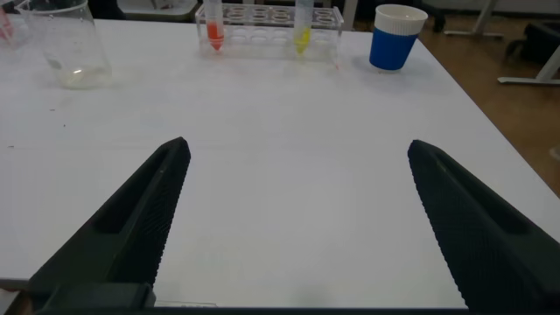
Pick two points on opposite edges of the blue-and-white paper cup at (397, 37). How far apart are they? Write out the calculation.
Real size ~ 6.3 cm
Edges: (374, 34), (415, 40)
Size in the image = sqrt((415 - 374)**2 + (40 - 34)**2) = 41 px
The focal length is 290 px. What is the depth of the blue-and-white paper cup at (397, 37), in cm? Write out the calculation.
Distance = focal length * real size / size in the image = 290 * 6.3 / 41 = 44.6 cm
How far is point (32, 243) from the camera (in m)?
0.238
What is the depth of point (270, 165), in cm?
31.5
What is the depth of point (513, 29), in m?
2.864
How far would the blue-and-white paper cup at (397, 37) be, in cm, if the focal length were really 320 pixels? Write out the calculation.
Distance = focal length * real size / size in the image = 320 * 6.3 / 41 = 49.2 cm
